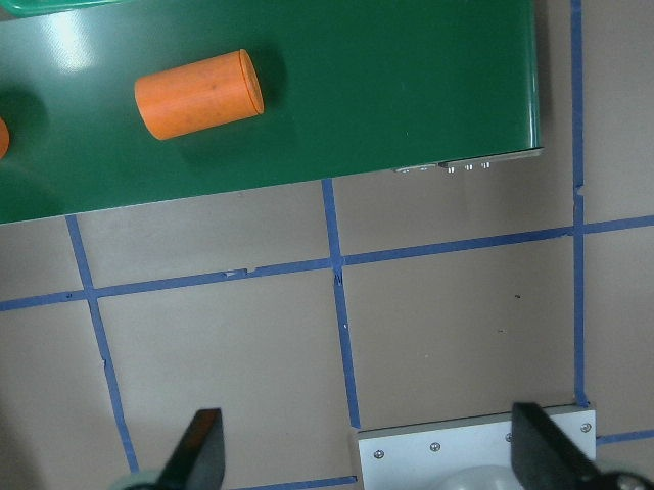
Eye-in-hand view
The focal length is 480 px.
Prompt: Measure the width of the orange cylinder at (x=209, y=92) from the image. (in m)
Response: 0.045 m.

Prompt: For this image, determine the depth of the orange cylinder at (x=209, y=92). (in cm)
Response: 33.6 cm.

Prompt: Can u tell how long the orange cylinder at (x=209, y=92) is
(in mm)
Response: 87 mm.

